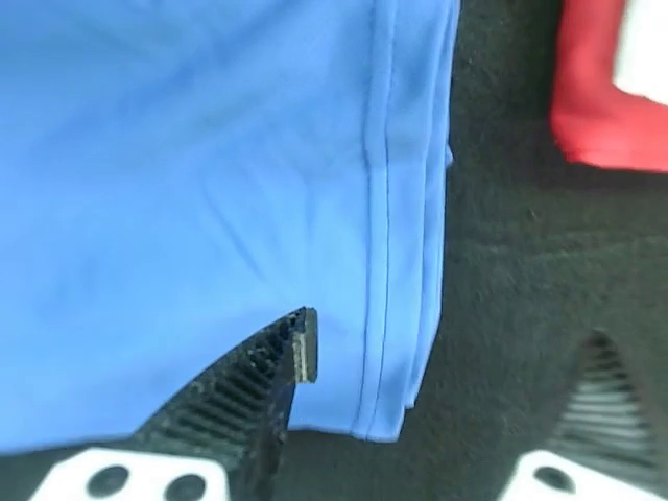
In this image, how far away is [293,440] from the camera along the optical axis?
0.207 metres

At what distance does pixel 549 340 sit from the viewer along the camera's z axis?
0.179m

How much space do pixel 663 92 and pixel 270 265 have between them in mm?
123

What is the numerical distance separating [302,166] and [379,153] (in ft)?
0.084

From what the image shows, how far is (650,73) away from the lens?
11.7 cm

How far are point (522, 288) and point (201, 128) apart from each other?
125 mm

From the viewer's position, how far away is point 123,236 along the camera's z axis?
0.169 metres

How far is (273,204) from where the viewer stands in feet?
0.527

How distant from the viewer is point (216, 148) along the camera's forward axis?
0.515 feet

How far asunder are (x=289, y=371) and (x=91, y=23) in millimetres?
123

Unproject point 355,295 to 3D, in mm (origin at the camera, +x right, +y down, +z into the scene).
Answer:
(9, 18, 165)

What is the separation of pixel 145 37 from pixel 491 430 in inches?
7.60

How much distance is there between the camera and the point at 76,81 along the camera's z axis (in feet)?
0.505

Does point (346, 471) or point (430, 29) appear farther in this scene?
point (346, 471)

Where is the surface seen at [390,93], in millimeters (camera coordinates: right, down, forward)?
(19, -46, 144)

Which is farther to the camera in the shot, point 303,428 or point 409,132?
point 303,428

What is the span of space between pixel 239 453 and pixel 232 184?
3.84 inches

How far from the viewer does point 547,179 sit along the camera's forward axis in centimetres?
15.9

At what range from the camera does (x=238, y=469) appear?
79mm

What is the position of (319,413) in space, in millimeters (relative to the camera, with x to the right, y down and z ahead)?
(-4, 69, 193)
